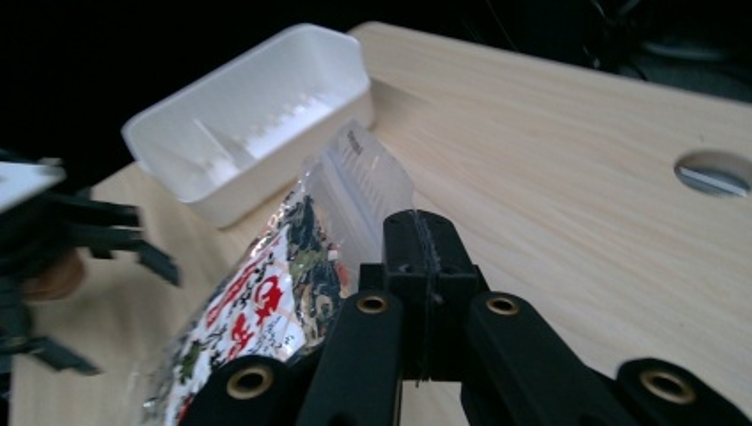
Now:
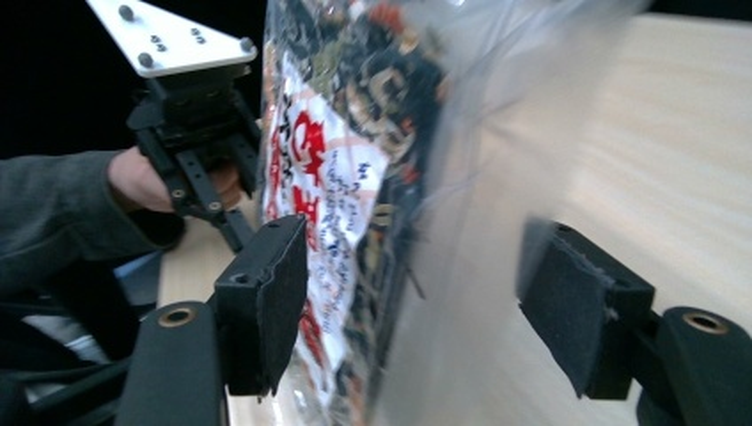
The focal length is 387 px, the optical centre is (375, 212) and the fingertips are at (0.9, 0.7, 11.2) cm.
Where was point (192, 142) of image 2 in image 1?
[9, 266]
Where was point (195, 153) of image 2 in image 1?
[12, 277]
